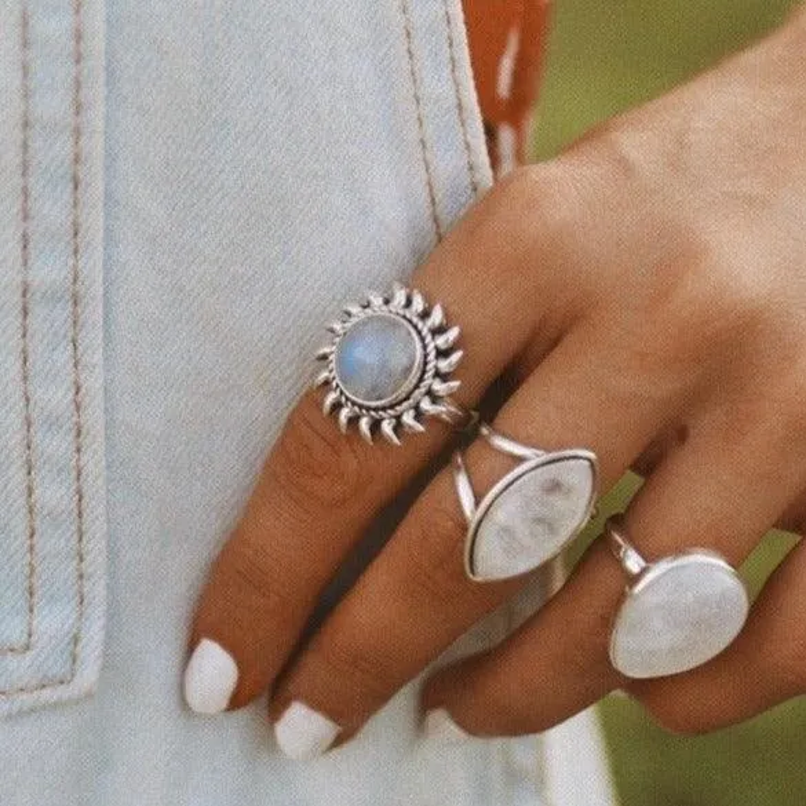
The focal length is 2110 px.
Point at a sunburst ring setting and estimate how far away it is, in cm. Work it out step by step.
Location: (391, 365)
Opposite edges: (369, 441), (414, 290)
Span in pixels = sqrt((414 - 369)**2 + (441 - 290)**2) = 158 px
Actual span ~ 2.2 cm
Distance from the camera = focal length * actual span / span in pixels = 2110 * 2.2 / 158 = 29.4 cm
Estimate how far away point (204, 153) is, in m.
0.292
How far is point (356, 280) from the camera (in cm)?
30.0
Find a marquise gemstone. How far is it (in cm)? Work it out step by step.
Location: (532, 518)
Opposite edges: (474, 573), (590, 463)
Span in pixels = sqrt((590 - 474)**2 + (573 - 463)**2) = 160 px
Actual span ~ 2.2 cm
Distance from the camera = focal length * actual span / span in pixels = 2110 * 2.2 / 160 = 29.0 cm
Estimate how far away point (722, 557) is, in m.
0.296
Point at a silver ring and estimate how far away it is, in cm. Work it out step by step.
Location: (673, 609)
Opposite edges: (611, 641), (739, 576)
Span in pixels = sqrt((739 - 611)**2 + (641 - 576)**2) = 144 px
Actual span ~ 2.0 cm
Distance from the camera = focal length * actual span / span in pixels = 2110 * 2.0 / 144 = 29.3 cm
